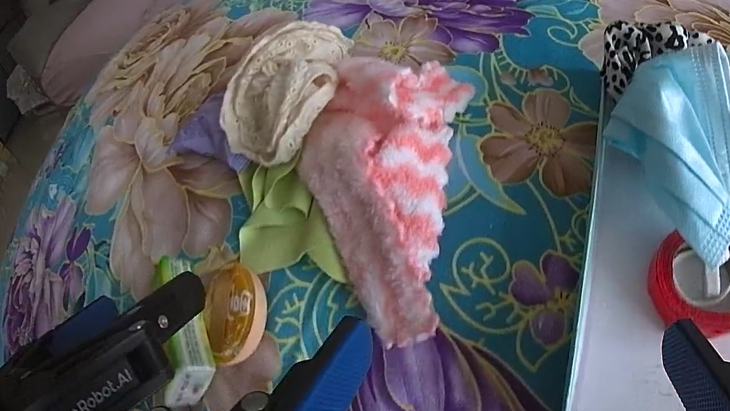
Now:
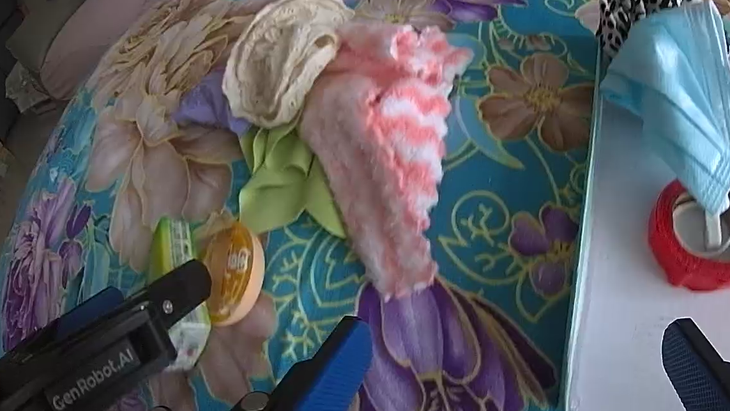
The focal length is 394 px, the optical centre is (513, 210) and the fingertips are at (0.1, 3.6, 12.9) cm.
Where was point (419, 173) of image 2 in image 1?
[420, 225]
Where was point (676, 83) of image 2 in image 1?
[681, 133]
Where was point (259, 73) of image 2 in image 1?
[257, 109]
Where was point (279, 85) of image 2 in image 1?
[277, 126]
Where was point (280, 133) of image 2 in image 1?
[279, 172]
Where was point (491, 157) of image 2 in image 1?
[492, 201]
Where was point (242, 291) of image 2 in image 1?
[245, 334]
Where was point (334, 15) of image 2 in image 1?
[332, 47]
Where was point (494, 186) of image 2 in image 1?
[494, 232]
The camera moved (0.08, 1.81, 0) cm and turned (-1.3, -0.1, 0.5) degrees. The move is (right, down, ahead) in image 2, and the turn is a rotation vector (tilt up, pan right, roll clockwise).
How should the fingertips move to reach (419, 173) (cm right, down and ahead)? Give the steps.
Match in image 1: (420, 225)
Lens distortion: small
Corrected for the turn = (420, 225) rotated by (1.3, 0.1, -0.5) degrees = (421, 217)
Parallax in y = 217 − 173 = 44 px
Pixels from centre = 217 − 210 = 7 px
Depth = (focal length × move down − pixels from centre × move ahead) ÷ parallax = (394 × 1.81 − 7 × 0) ÷ 44 = (713.14 − 0) ÷ 44 = 713.14 ÷ 44 = 16.2 cm
Right of the camera ≈ -4.0 cm
Down from the camera ≈ -1.6 cm
From the fingertips = (right, down, depth) − fingertips = (-4.0, -1.6, 16.2) − (0.1, 3.6, 12.9) = (-4.1, -5.2, 3.3) cm
Is that point where the fingertips would close? no
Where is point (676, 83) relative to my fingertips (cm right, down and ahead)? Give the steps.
Match in image 1: (681, 133)
Lens distortion: too large to triangulate
Depth ≈ 15.4 cm
Right of the camera ≈ 7.1 cm
Down from the camera ≈ -5.5 cm
From the fingertips = (right, down, depth) − fingertips = (7.1, -5.5, 15.4) − (0.1, 3.6, 12.9) = (7.0, -9.1, 2.5) cm
Is that point where the fingertips would close? no
